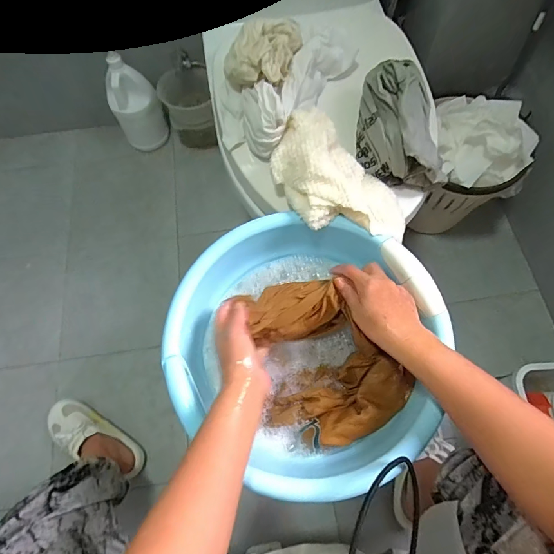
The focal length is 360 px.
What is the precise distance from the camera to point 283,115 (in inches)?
19.66

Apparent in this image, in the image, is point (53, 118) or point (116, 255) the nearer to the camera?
point (116, 255)

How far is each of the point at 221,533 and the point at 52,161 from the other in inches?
46.25

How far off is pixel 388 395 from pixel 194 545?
0.265m

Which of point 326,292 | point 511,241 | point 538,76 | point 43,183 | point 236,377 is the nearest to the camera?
point 236,377

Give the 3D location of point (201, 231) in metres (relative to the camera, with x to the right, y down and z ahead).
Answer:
(-0.206, -0.125, 1.000)

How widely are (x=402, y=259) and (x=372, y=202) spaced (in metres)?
0.088

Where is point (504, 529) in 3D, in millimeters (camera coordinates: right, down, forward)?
(221, 245, 355)

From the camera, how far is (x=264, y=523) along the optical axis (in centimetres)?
74.2

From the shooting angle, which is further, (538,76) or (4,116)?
(4,116)

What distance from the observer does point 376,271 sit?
46.6 centimetres

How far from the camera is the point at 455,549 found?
38.8 centimetres

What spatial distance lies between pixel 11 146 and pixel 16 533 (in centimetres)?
112.2

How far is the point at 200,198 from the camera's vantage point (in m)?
1.039

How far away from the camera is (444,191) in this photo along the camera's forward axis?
0.775m

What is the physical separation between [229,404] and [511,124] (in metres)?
0.765

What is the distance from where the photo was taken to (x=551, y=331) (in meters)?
0.882

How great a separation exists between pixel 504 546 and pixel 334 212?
1.309 ft

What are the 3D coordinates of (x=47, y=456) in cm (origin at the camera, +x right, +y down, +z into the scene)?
(-52.2, 40.8, 82.9)

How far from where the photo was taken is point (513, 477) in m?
0.324

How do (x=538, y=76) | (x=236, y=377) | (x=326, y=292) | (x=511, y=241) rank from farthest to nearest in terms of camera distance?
(x=511, y=241) → (x=538, y=76) → (x=326, y=292) → (x=236, y=377)

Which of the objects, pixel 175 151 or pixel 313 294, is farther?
pixel 175 151

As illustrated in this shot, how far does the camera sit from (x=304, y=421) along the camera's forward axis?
473mm
